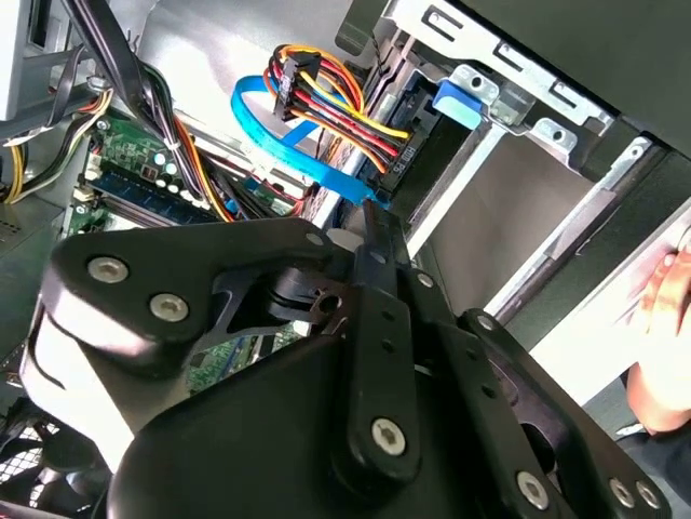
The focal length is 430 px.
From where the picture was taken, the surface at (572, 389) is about 44cm away.
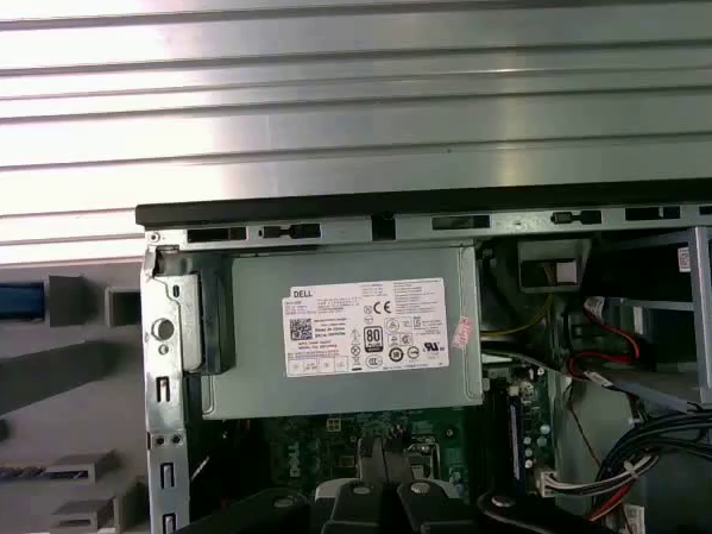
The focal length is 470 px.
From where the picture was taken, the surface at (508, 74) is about 39cm away.
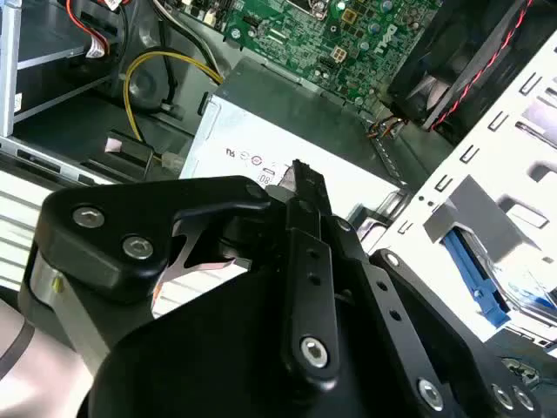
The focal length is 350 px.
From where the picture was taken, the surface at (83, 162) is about 23cm away.
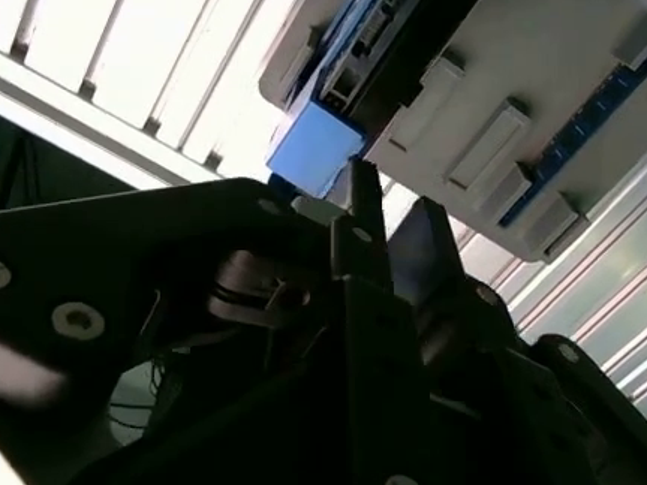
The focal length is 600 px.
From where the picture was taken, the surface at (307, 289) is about 11cm away.
